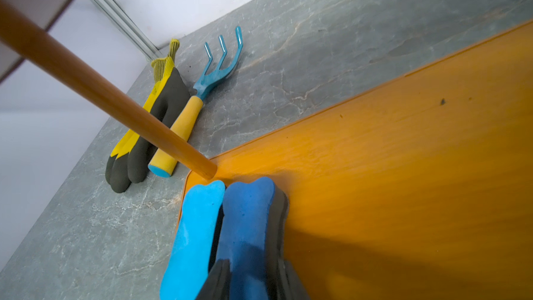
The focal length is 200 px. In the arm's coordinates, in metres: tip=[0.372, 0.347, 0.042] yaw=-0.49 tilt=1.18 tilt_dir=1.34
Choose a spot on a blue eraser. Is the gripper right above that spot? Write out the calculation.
Blue eraser: pixel (184, 278)
Spot straight below the gripper: (253, 273)
Offset right in the image ≈ -0.043 m
Offset up in the image ≈ 0.001 m
Image right, in the arm's axes = (cos(yaw), sin(yaw)) = (cos(-0.49), sin(-0.49)) = (0.882, -0.471)
Image up, in the arm's axes = (-sin(yaw), cos(yaw)) = (0.471, 0.882)
Move = offset right · image right + offset up · image up = -0.043 · (0.882, -0.471) + 0.001 · (0.471, 0.882) = (-0.037, 0.021) m
Target = tip + move = (0.372, 0.347) + (-0.037, 0.021) = (0.335, 0.368) m
Distance to move = √((-0.037)² + 0.021²) = 0.043 m
Lined up (within 0.02 m)? 0.043 ≥ 0.02, so no
